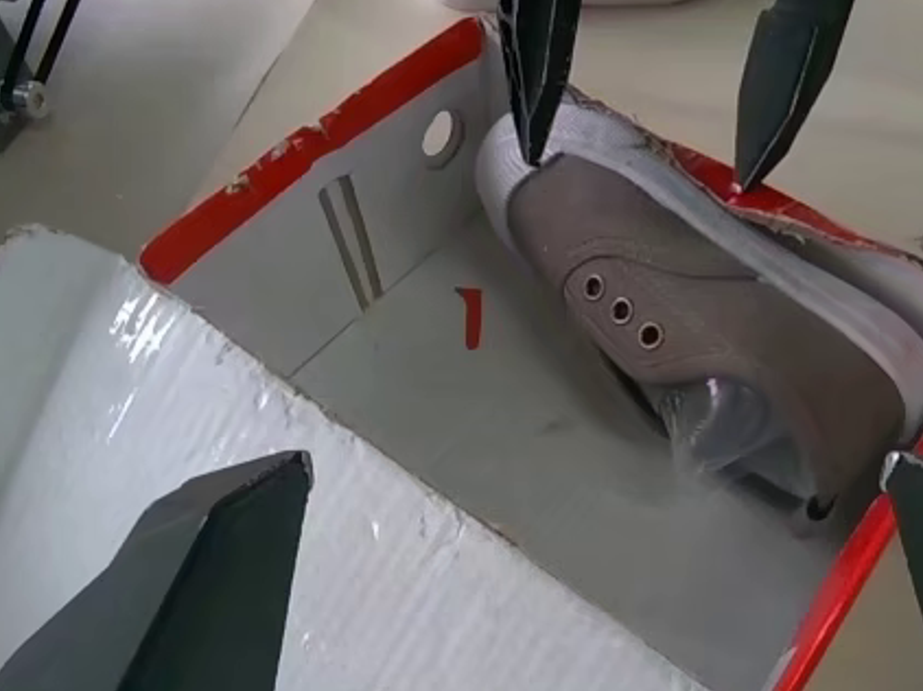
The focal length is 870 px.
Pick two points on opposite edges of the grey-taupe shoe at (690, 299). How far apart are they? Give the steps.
Actual span ≈ 5.7 cm
Edge pixels: (632, 381), (746, 223)
Span in pixels = √((746 - 632)² + (381 - 223)²) = 195 px
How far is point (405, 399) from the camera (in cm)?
29.7
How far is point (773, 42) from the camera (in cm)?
23.4
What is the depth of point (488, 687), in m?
0.170
